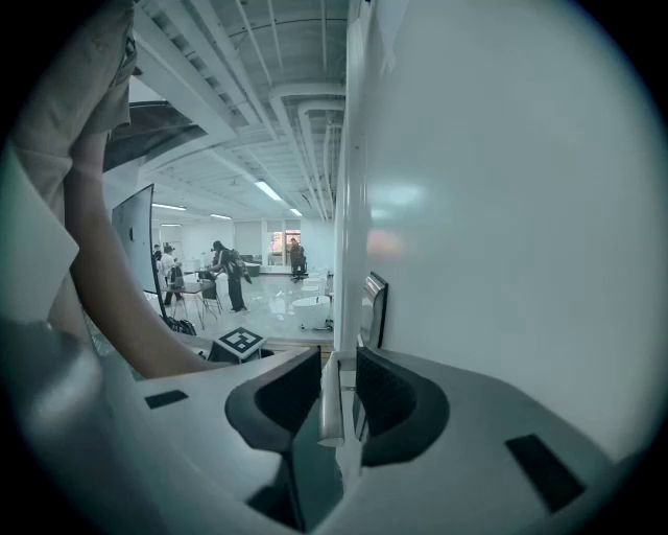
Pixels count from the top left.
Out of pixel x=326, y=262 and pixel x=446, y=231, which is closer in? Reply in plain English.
Pixel x=446, y=231 is closer.
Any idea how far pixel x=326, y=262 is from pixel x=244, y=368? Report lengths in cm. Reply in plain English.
434.7 cm
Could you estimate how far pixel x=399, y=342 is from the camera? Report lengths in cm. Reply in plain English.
About 12.9 cm from the camera.
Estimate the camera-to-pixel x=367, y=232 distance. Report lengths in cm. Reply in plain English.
25.3 cm.
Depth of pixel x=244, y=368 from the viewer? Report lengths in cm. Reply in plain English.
Around 6.9 cm.
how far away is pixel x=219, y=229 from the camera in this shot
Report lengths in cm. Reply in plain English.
Roughly 371.5 cm.
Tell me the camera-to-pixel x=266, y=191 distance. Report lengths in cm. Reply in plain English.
The camera is 274.4 cm from pixel x=266, y=191.
